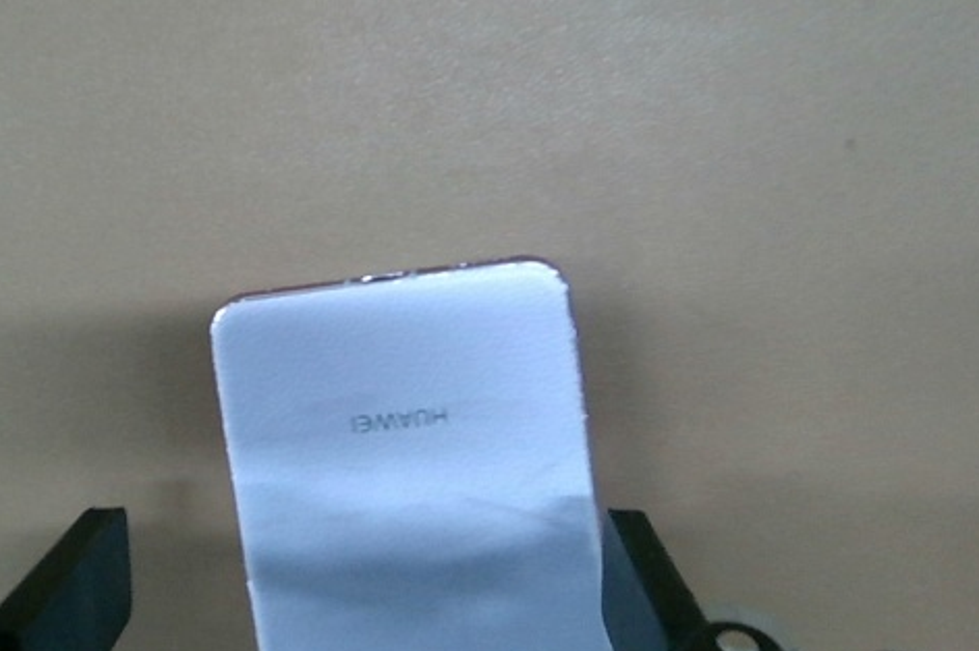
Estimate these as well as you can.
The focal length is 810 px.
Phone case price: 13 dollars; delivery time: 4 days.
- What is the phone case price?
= 13 dollars.
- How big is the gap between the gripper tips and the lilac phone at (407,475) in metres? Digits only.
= 0.014
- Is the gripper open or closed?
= Open.
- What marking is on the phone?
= The word HUAWEI is printed on it, appearing upside down.
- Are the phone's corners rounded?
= Yes, they are rounded.
